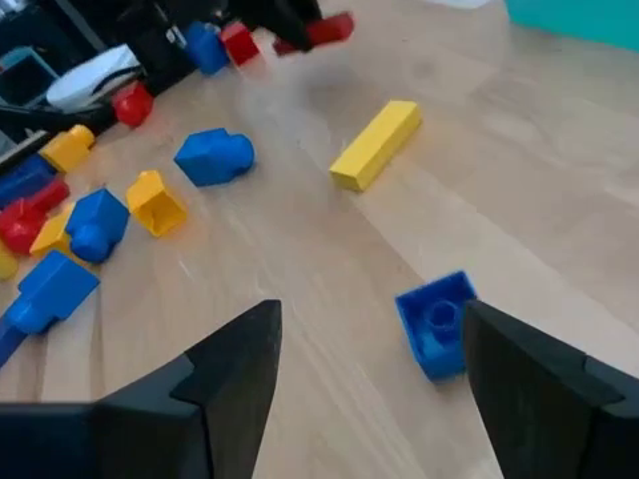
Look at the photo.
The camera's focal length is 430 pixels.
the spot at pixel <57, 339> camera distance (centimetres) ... 31.5
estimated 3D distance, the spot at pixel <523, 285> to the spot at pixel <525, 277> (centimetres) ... 0.4
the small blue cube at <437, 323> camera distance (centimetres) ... 17.5
